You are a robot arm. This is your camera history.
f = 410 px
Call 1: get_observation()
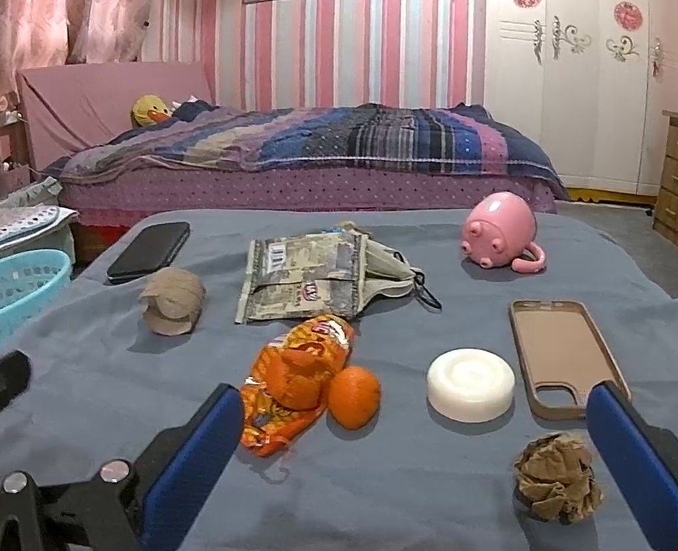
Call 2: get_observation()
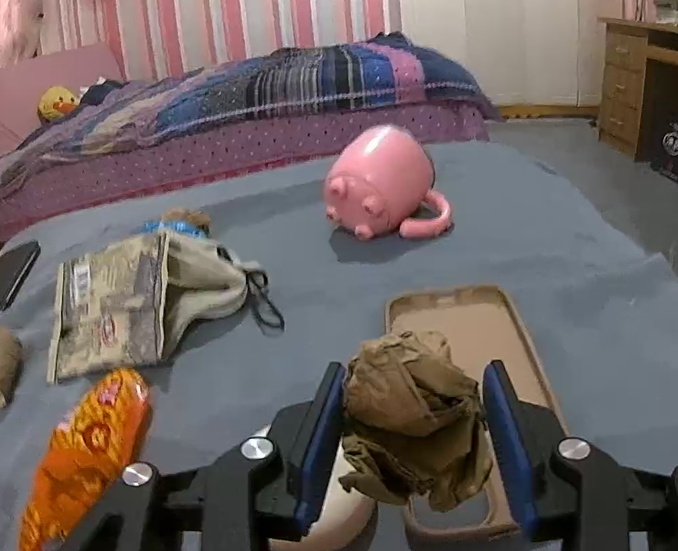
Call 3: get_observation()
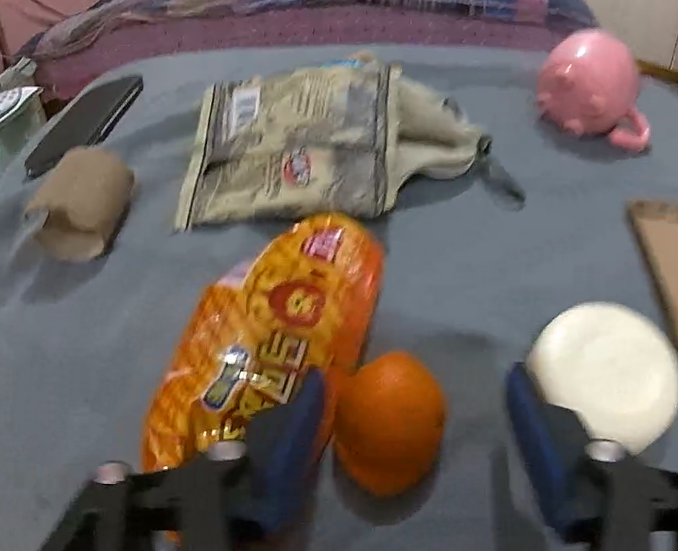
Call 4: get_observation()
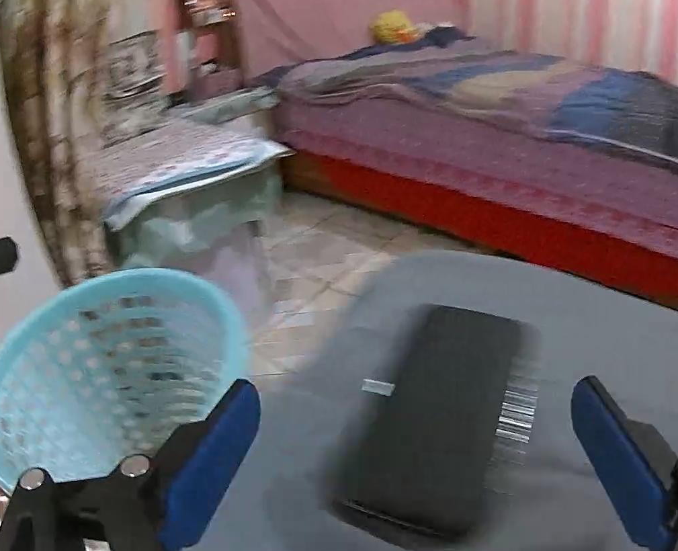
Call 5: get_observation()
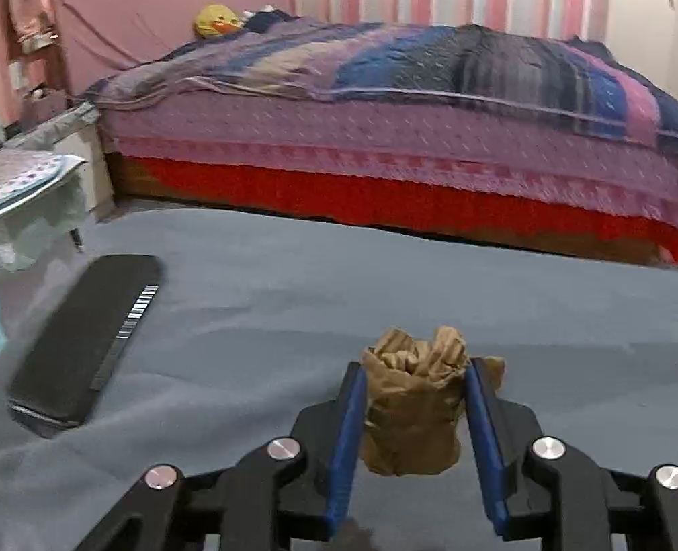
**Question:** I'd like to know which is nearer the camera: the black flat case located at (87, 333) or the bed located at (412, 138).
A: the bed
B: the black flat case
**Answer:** B: the black flat case

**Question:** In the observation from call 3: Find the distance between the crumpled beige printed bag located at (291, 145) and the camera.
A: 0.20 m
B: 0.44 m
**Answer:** A: 0.20 m

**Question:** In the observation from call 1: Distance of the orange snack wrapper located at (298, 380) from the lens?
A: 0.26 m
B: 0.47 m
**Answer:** A: 0.26 m

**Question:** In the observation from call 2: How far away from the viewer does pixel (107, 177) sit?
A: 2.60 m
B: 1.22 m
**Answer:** B: 1.22 m

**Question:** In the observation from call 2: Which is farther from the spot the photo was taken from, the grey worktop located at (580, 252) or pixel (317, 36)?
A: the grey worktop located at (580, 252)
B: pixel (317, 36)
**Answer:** B: pixel (317, 36)

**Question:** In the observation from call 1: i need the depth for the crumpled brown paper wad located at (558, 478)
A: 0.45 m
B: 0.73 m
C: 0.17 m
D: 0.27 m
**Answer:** C: 0.17 m

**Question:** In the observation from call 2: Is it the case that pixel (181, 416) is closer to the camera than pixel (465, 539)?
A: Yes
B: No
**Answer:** B: No

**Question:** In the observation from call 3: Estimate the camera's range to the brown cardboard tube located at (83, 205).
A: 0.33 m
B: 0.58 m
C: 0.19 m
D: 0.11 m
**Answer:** C: 0.19 m

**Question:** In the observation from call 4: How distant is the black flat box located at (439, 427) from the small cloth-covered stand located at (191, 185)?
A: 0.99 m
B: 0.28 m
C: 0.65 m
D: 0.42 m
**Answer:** C: 0.65 m

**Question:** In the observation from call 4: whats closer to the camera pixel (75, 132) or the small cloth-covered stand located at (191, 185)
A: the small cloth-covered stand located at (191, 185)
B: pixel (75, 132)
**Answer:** B: pixel (75, 132)

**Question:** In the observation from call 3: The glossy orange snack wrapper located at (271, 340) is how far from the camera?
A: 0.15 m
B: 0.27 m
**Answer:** A: 0.15 m

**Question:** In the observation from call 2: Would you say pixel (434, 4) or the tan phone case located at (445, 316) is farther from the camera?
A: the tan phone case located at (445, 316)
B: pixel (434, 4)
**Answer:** B: pixel (434, 4)

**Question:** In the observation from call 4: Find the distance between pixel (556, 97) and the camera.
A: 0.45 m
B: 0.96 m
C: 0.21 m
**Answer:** B: 0.96 m

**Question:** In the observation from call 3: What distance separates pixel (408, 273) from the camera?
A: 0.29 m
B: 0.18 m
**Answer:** B: 0.18 m

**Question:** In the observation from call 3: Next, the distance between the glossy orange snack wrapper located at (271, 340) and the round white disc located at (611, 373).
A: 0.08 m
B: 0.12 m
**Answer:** B: 0.12 m

